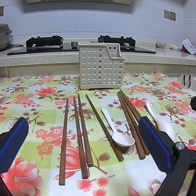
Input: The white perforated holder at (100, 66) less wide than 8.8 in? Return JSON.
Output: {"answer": true}
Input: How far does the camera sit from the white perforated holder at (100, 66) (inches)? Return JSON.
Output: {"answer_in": 16.3}
